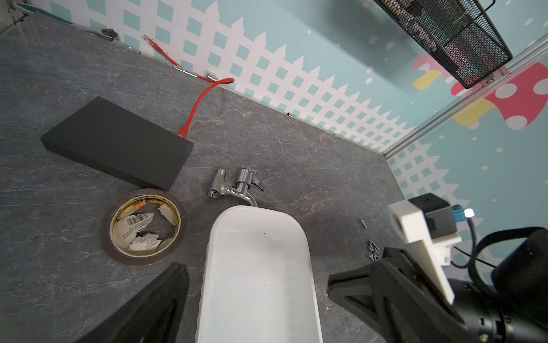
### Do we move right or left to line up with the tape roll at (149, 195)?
left

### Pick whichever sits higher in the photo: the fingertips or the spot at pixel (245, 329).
the fingertips

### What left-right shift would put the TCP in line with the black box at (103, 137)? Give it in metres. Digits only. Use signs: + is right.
-0.255

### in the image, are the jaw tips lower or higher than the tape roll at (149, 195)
lower

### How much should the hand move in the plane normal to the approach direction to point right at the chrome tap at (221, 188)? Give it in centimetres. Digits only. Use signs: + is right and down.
[-9.8, 9.9]

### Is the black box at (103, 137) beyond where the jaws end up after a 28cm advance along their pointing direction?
no

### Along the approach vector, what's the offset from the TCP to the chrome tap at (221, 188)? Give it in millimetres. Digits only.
226

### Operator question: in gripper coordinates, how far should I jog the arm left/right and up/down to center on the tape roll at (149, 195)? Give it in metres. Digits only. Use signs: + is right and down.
[-0.186, 0.074]

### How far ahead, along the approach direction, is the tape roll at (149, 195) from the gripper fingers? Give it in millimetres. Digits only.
169

